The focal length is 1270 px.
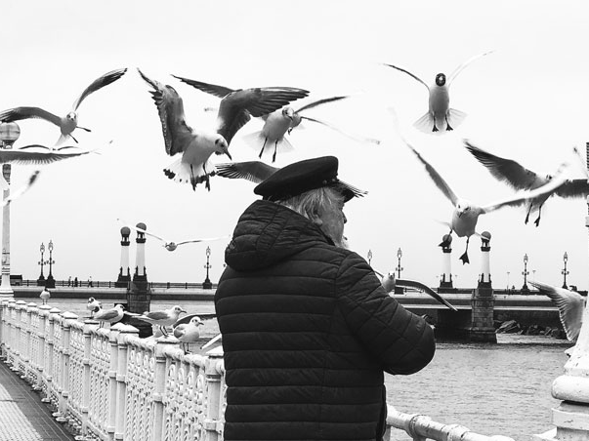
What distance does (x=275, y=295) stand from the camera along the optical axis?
13.3ft

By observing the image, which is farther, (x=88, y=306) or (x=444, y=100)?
(x=88, y=306)

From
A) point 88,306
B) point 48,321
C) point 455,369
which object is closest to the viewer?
point 48,321

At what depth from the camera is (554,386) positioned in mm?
4184

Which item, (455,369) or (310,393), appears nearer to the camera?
(310,393)

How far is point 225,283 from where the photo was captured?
425 centimetres

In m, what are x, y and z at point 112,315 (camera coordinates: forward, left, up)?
(26.40, 3.75, -1.97)

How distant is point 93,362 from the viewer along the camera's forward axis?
11457 mm

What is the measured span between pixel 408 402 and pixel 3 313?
3004 cm

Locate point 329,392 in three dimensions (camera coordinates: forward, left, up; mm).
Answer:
(3971, -110, -538)

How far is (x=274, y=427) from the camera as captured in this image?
4.05 m

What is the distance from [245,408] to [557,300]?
274 inches

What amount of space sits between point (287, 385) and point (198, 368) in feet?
10.5

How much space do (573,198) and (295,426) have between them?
7.12 metres

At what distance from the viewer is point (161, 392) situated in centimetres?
821

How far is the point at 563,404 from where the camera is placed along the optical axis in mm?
4194

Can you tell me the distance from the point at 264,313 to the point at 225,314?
21cm

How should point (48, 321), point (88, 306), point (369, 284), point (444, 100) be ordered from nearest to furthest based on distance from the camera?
1. point (369, 284)
2. point (444, 100)
3. point (48, 321)
4. point (88, 306)

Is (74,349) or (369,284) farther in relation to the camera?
(74,349)

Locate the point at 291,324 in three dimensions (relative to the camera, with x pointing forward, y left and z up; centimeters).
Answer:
(400, 1, -33)

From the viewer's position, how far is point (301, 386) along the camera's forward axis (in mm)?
3997

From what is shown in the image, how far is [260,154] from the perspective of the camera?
11.6m

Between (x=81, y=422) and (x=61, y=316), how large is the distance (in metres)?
2.25
